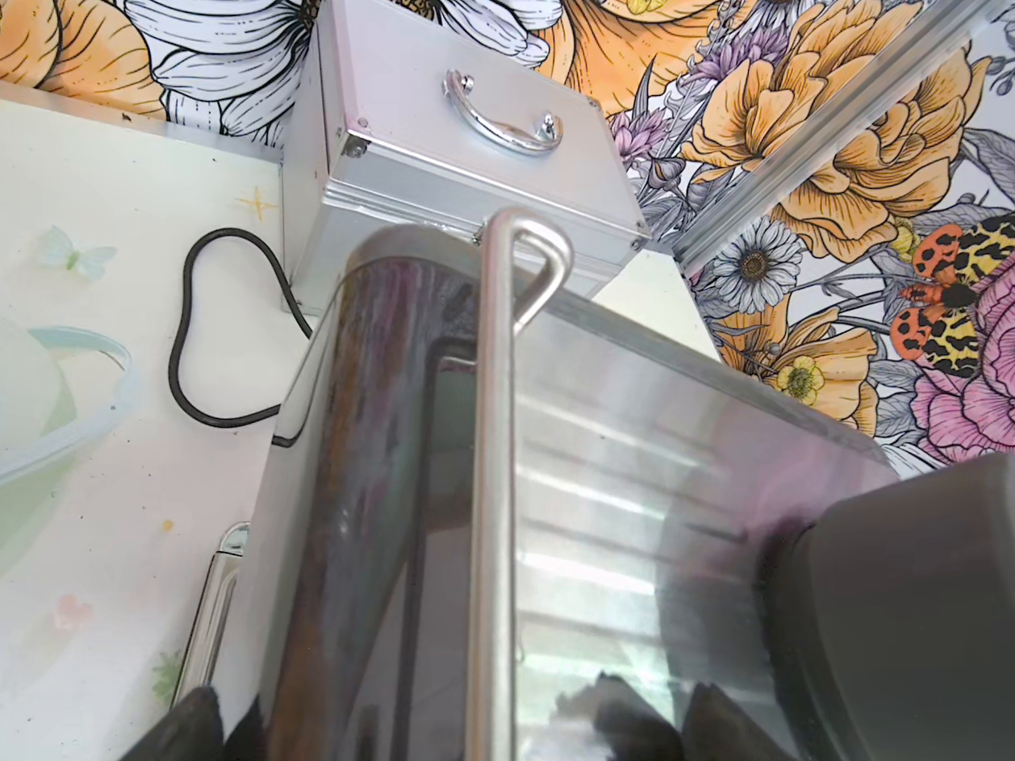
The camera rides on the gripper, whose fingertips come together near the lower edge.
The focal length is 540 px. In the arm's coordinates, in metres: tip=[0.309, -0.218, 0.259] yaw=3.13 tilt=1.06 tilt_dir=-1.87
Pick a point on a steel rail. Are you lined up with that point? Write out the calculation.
Steel rail: pixel (493, 530)
Going straight down, the gripper lands at: (243, 738)
Error right in the image: about -0.008 m (measured in the arm's xy plane; from this camera angle, the point appears right of the landing spot)
Error up in the image: about 0.023 m
Image right, in the arm's axes = (cos(yaw), sin(yaw)) = (cos(3.13), sin(3.13)) = (-1.000, 0.012)
Image up, in the arm's axes = (-sin(yaw), cos(yaw)) = (-0.012, -1.000)
Move = error right * image right + error up * image up = -0.008 * (-1.000, 0.012) + 0.023 * (-0.012, -1.000) = (0.008, -0.023) m
Target = tip + move = (0.309, -0.218) + (0.008, -0.023) = (0.317, -0.241) m
Distance to move = sqrt(0.008^2 + (-0.023)^2) = 0.024 m
Lined up (within 0.02 m)? 0.024 >= 0.02, so no
